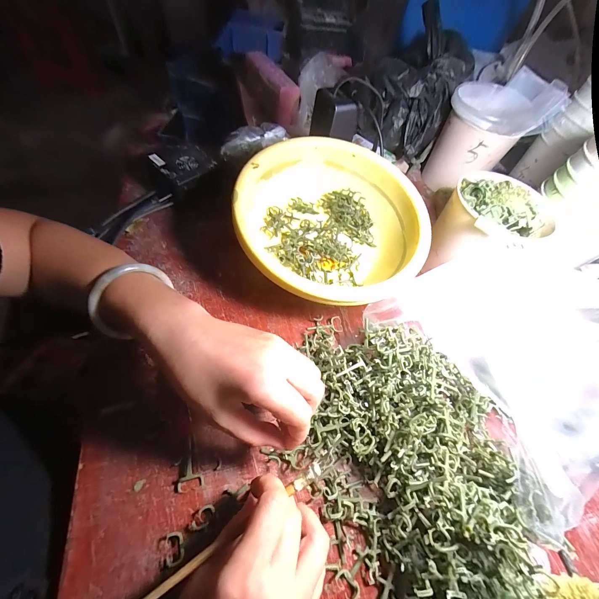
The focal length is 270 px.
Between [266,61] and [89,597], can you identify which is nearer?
[89,597]

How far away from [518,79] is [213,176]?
0.493m

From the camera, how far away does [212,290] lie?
34.4 cm

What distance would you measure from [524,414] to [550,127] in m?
0.405

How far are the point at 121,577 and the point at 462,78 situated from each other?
28.46 inches

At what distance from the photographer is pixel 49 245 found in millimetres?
244

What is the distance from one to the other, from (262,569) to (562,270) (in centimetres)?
37.2

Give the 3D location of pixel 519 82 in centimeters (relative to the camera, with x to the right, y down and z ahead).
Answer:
(34.2, -33.8, 42.6)

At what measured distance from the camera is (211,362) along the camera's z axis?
0.597 ft

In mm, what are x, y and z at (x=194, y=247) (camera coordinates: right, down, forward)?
(-140, -70, 366)

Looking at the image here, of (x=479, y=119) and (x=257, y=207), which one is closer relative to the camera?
(x=257, y=207)

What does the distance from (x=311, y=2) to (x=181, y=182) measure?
0.581 meters

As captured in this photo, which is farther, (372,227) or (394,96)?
(394,96)

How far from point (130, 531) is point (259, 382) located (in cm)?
17.7

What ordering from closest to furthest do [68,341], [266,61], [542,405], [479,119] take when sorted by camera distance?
[542,405] < [68,341] < [479,119] < [266,61]

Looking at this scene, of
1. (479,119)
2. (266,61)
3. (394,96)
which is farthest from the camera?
(266,61)

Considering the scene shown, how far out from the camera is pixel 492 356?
31.8cm

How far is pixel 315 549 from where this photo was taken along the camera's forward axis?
0.187 m

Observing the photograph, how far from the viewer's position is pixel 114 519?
0.221 metres

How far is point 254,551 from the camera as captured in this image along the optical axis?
16.2 cm

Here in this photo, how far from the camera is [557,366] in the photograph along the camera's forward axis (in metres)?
0.287

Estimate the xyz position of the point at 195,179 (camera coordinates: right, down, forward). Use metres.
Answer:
(-0.144, -0.165, 0.377)

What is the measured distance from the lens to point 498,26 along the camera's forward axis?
607mm
